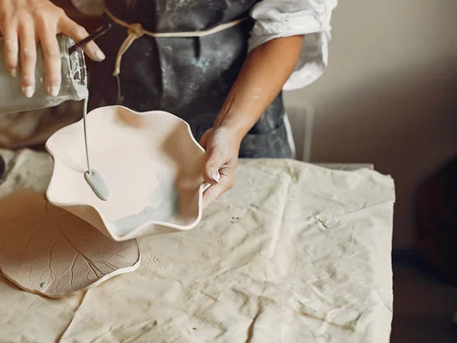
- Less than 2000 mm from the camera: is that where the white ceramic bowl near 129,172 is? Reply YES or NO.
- YES.
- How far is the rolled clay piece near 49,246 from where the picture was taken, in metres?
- 1.15 m.
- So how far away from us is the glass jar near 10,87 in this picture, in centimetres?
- 107 cm.
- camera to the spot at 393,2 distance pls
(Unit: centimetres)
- 158 cm.
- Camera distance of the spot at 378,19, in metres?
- 1.61 m.
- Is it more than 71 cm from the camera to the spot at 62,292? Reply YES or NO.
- YES.
